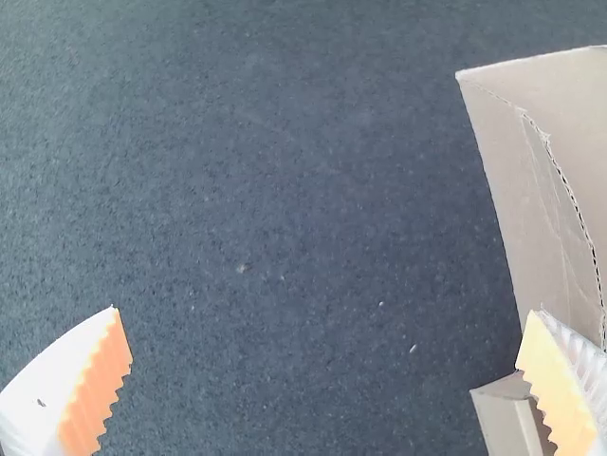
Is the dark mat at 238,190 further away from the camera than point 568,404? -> yes
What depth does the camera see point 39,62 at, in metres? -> 0.340m
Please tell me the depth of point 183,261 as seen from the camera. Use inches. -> 11.6in
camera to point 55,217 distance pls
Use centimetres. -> 30.5cm
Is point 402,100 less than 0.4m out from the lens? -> yes
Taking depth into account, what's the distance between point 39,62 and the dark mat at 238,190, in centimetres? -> 21.8cm
